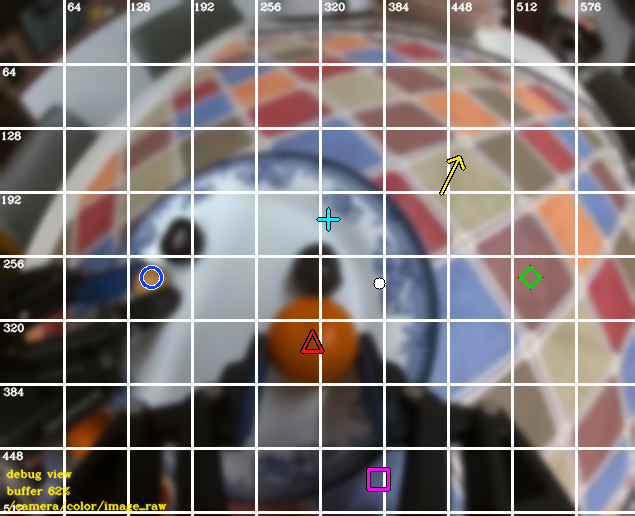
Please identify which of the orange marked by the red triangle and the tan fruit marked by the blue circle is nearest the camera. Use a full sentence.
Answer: Depth-wise, of the orange marked by the red triangle and the tan fruit marked by the blue circle, the nearer is the orange.
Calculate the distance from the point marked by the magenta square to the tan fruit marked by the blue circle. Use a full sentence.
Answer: A string stretched from the point marked by the magenta square to the tan fruit marked by the blue circle would measure 170 millimetres.
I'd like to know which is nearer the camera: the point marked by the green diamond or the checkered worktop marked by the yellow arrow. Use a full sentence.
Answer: Of the two, the point marked by the green diamond and the checkered worktop marked by the yellow arrow, the one nearest the camera is the point marked by the green diamond.
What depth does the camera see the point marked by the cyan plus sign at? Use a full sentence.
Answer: The point marked by the cyan plus sign is at a depth of 157 millimetres.
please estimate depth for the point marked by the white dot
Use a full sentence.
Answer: The image puts the point marked by the white dot at a depth of 135 millimetres.
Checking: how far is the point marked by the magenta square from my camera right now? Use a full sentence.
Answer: From the viewpoint of this photo, the point marked by the magenta square is 97 millimetres away.
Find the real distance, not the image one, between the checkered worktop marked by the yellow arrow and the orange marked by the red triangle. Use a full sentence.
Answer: Going straight from the checkered worktop marked by the yellow arrow to the orange marked by the red triangle covers 179 millimetres.
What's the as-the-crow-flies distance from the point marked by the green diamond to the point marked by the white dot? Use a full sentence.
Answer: The straight-line distance between the point marked by the green diamond and the point marked by the white dot is 106 millimetres.
